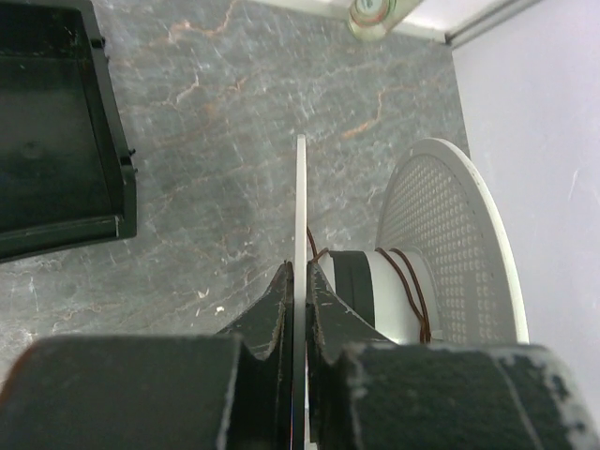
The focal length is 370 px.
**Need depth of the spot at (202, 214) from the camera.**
~0.383 metres

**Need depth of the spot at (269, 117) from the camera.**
~0.439 metres

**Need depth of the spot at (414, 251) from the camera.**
~0.180 metres

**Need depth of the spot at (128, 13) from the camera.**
~0.362 metres

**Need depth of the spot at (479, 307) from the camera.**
~0.125 metres

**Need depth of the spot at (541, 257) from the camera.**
~0.625 metres

